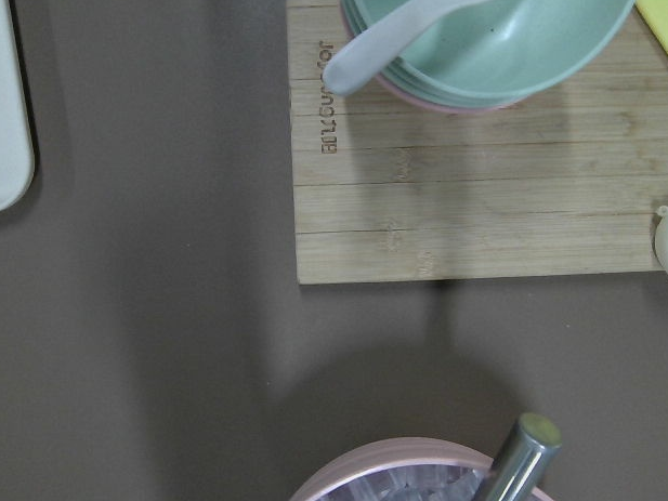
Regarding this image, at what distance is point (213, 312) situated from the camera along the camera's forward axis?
1.119ft

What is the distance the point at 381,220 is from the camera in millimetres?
328

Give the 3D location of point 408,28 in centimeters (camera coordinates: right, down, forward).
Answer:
(3.2, -9.6, 21.7)

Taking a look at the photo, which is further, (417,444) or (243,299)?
(243,299)

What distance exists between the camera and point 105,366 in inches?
13.53

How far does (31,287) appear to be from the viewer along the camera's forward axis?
34.0 centimetres

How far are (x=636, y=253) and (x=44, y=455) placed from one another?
0.425 metres

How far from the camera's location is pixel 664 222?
31.9 centimetres

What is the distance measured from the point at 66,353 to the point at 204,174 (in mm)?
154

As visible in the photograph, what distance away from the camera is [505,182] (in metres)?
0.327

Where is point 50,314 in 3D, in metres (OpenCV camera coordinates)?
(-0.193, 0.043, 0.341)

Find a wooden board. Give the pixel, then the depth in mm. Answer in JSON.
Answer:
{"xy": [476, 174], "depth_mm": 326}

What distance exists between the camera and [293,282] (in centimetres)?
34.0

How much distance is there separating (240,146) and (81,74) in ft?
0.377

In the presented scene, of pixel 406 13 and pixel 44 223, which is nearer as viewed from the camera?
pixel 406 13

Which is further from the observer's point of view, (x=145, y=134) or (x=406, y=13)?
(x=145, y=134)

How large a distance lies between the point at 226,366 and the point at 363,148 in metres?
0.173

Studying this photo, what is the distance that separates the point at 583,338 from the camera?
34.2 cm

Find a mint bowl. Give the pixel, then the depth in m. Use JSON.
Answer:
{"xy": [499, 45], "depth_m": 0.268}
